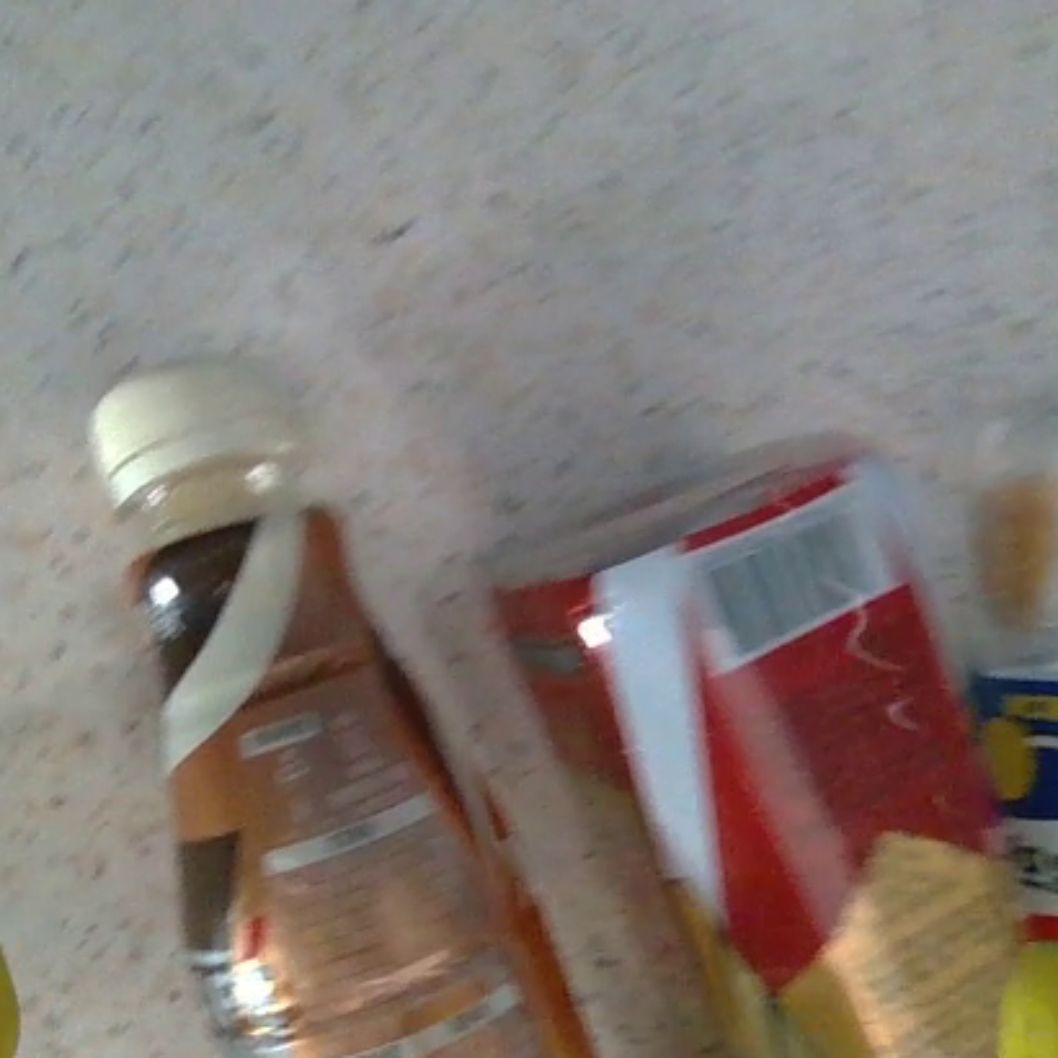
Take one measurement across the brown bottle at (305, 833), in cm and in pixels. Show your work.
Physical size ≈ 4.4 cm
Endpoints: (181, 875), (455, 784)
Apparent size = sqrt((455 - 181)^2 + (875 - 784)^2) = 289 px
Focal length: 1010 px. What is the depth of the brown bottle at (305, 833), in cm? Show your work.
Depth = focal length * physical size / apparent size = 1010 * 4.4 / 289 = 15.4 cm
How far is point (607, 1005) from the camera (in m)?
0.21
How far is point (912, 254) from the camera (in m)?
0.23
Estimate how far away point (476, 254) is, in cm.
20.5
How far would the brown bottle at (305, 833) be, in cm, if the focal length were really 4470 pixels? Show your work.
Depth = focal length * physical size / apparent size = 4470 * 4.4 / 289 = 68.1 cm
